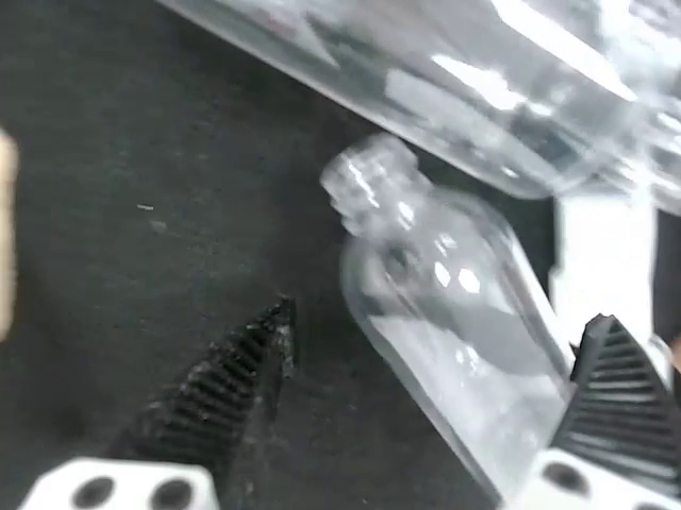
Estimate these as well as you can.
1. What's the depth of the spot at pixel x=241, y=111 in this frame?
Its depth is about 117 mm.
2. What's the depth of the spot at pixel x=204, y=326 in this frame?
Its depth is about 145 mm.
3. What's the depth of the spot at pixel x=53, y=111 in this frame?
Its depth is about 112 mm.
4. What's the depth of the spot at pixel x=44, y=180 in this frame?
Its depth is about 120 mm.
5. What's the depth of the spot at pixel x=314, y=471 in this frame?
Its depth is about 180 mm.
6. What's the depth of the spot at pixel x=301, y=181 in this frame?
Its depth is about 126 mm.
